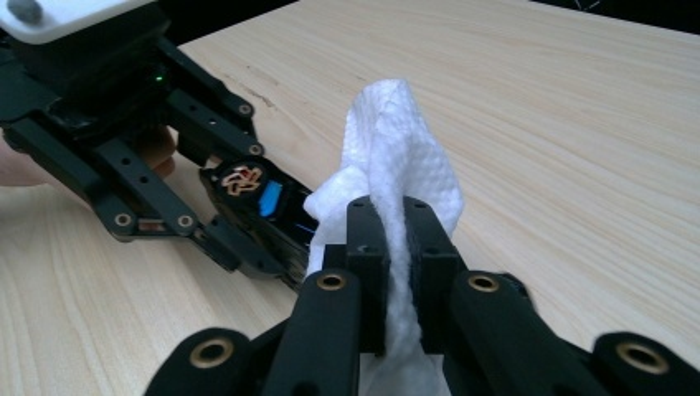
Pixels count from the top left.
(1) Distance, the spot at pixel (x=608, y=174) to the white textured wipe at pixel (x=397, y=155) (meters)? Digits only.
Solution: 0.189
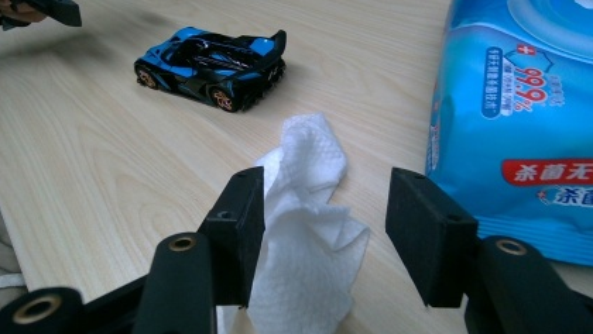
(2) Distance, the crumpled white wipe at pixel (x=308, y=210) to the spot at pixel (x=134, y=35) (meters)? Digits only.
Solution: 0.330
